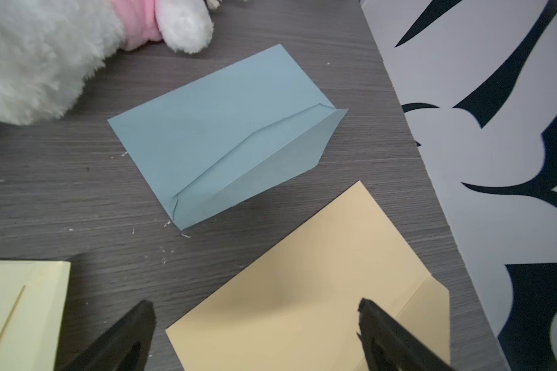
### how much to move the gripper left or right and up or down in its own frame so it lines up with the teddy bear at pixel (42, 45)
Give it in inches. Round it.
Left: 5 in / up: 4 in.

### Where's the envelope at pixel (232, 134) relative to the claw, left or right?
Left.

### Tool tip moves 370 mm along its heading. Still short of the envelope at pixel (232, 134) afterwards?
No.

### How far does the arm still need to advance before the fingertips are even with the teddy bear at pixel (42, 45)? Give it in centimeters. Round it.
About 9 cm.

